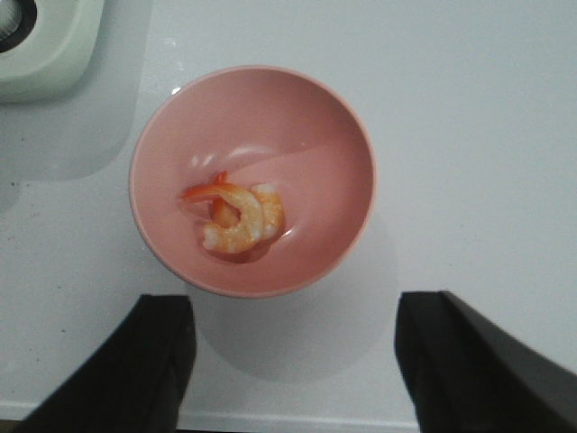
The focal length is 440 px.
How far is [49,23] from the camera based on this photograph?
0.894 ft

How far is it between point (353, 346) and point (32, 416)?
0.225 m

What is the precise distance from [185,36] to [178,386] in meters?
0.303

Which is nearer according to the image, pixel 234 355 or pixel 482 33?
pixel 234 355

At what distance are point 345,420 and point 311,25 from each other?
0.914 feet

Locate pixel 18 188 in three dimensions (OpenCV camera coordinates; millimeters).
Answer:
(-182, -12, 305)

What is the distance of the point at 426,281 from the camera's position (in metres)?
0.287

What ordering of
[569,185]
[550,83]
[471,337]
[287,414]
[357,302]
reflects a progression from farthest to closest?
[550,83] → [569,185] → [357,302] → [287,414] → [471,337]

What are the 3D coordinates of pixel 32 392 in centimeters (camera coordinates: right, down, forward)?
(-15.0, 11.1, 26.6)

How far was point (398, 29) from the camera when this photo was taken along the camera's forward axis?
1.130ft

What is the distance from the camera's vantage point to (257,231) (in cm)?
27.7

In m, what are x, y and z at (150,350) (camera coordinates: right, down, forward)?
(-0.027, 0.029, 0.089)

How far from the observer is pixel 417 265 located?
0.290m

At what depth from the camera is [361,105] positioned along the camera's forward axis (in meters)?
0.325

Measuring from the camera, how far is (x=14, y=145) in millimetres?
314

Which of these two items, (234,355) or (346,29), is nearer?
(234,355)

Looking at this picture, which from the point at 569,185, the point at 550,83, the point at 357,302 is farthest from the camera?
the point at 550,83

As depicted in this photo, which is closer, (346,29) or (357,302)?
(357,302)

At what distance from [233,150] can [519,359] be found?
242mm

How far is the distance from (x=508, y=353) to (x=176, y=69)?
30.9cm

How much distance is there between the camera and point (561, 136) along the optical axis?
1.039ft

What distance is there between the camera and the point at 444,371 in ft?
0.280

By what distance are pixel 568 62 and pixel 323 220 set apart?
0.746 ft
